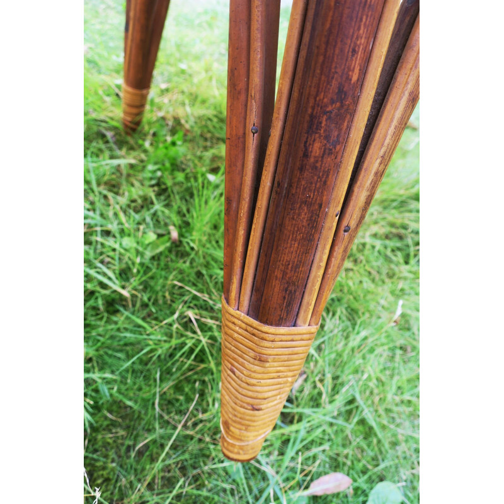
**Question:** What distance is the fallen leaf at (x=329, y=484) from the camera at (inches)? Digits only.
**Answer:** 20.8

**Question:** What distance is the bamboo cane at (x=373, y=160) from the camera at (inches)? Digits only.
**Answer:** 13.6

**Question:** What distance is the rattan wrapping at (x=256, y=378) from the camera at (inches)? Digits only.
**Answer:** 14.9

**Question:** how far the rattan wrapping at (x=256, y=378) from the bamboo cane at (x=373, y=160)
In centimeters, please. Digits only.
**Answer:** 16.2

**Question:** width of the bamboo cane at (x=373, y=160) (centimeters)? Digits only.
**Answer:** 1.5

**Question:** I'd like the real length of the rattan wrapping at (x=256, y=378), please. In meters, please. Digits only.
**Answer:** 0.095

